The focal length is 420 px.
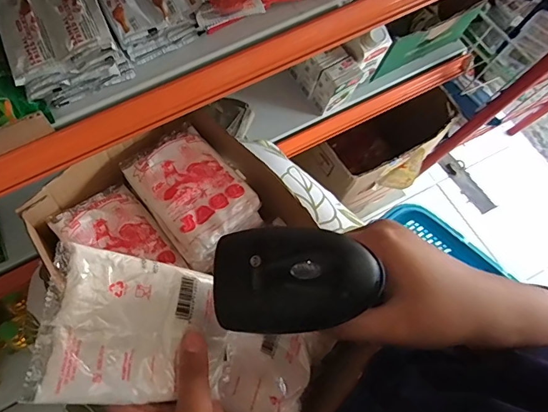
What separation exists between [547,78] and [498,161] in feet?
1.25

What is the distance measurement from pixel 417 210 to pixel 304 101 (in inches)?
15.90

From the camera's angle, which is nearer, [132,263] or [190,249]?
[132,263]

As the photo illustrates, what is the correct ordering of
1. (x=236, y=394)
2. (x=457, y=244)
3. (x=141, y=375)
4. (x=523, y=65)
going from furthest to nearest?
(x=457, y=244)
(x=523, y=65)
(x=236, y=394)
(x=141, y=375)

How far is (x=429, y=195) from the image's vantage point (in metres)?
1.21

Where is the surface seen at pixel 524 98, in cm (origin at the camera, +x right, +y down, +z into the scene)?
(57.3, -25.6, 112.7)

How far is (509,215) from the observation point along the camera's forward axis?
48.73 inches

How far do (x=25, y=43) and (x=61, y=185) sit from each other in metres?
0.14

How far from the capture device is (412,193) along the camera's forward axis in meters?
1.22

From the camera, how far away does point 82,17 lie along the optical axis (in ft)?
0.94

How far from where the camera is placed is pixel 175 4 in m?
0.34

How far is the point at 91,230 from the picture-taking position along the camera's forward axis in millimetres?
378

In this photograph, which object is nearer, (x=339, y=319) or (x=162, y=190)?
(x=339, y=319)

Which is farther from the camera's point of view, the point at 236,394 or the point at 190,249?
the point at 190,249

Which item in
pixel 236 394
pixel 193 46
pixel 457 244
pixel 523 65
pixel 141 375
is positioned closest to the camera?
pixel 141 375

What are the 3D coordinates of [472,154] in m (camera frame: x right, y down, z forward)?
(0.510, -0.140, 1.249)

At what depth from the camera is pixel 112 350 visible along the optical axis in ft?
0.81

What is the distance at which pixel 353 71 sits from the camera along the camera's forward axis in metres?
0.60

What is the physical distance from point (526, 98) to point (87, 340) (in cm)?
117.1

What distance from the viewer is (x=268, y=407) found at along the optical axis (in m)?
0.33

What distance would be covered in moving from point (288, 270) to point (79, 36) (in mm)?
220

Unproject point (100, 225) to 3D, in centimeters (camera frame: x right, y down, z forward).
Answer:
(-16.9, 1.9, 38.2)

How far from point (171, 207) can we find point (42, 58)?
0.17m
